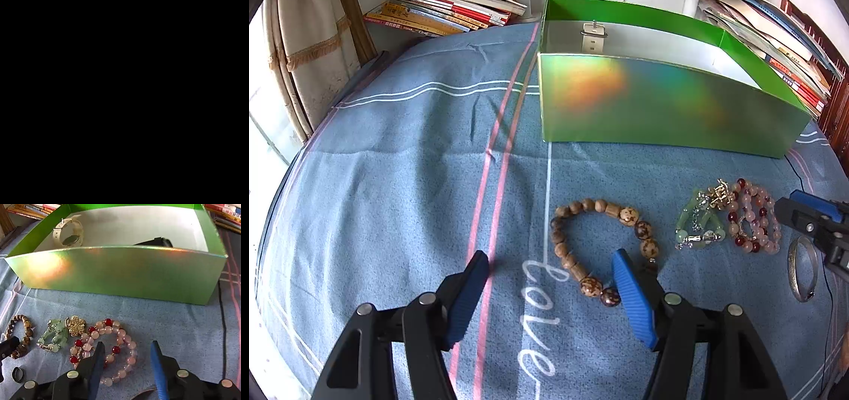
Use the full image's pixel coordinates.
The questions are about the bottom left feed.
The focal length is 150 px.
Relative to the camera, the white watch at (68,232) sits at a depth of ten inches.
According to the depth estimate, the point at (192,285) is five inches from the camera.
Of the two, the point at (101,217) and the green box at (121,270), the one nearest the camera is the green box at (121,270).
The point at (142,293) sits seven inches from the camera.
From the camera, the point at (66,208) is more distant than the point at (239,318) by six inches.
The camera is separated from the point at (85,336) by six inches.
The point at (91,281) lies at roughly seven inches from the camera.
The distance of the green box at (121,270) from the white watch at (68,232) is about seven inches.
